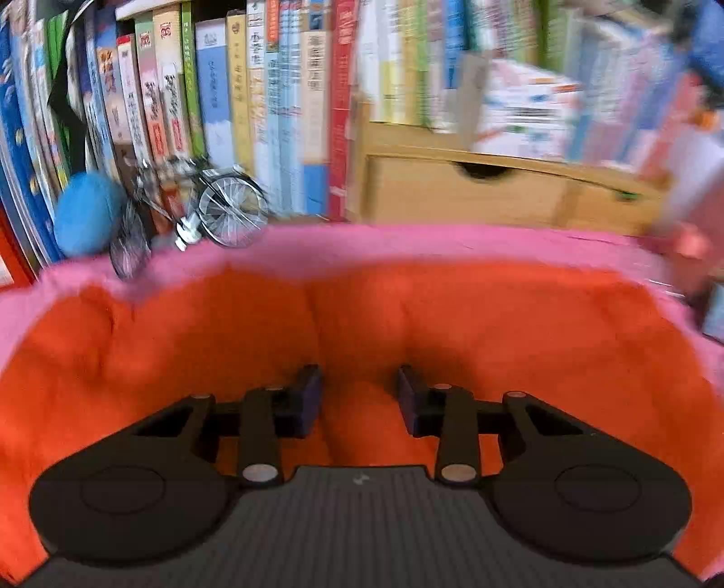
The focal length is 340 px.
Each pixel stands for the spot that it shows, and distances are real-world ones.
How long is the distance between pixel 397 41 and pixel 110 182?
283 mm

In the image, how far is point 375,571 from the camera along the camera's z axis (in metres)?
0.036

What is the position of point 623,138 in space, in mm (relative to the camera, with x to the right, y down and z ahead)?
(347, -205, 311)

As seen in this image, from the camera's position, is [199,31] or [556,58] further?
[556,58]

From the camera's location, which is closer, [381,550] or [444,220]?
[381,550]

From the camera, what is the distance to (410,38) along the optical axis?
9.82 inches

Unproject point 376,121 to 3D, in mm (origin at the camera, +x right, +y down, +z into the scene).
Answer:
(13, -153, 274)

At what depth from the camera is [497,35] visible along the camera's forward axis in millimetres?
251

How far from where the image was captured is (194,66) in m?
0.210

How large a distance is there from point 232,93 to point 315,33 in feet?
0.293

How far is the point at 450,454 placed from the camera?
66 millimetres

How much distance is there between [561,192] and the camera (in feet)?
1.058

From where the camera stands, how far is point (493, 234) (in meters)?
0.306

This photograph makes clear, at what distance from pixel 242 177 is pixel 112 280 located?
14.9cm

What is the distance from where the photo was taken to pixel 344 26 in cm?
19.7

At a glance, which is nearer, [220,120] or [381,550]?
[381,550]

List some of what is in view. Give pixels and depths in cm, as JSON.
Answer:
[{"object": "small model bicycle", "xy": [198, 212], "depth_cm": 27.4}, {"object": "blue ball", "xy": [88, 212], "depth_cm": 20.1}]

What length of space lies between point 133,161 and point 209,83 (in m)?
0.096
